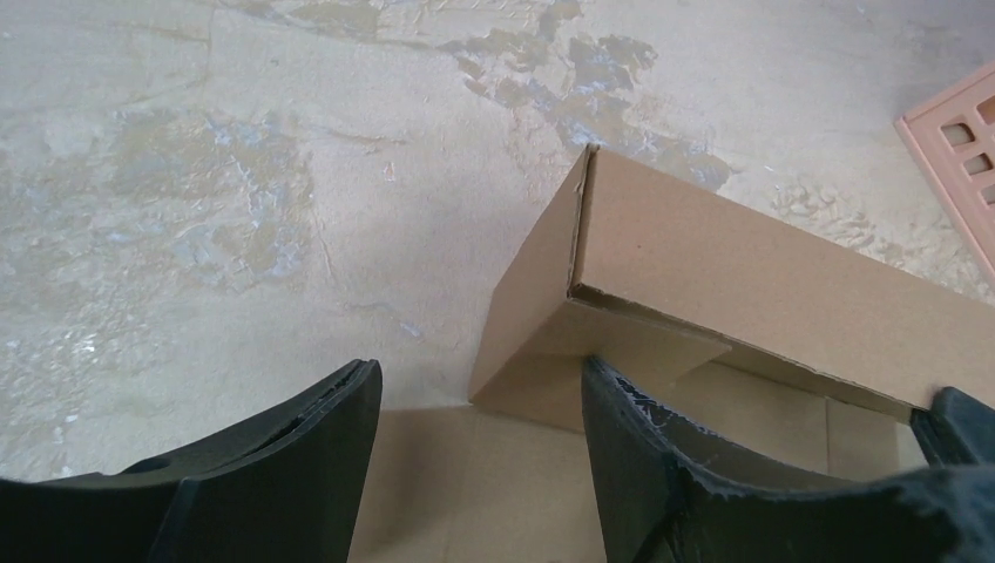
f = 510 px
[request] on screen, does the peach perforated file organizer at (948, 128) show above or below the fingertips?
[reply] In the photo, the peach perforated file organizer at (948, 128) is above the fingertips.
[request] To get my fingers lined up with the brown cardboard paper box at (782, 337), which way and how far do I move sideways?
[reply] 8.5cm to the right to line up with the brown cardboard paper box at (782, 337).
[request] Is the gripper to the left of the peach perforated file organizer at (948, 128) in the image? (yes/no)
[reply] yes
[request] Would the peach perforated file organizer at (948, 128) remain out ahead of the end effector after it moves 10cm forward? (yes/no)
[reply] yes
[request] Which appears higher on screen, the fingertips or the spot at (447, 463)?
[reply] The fingertips are higher in the image.
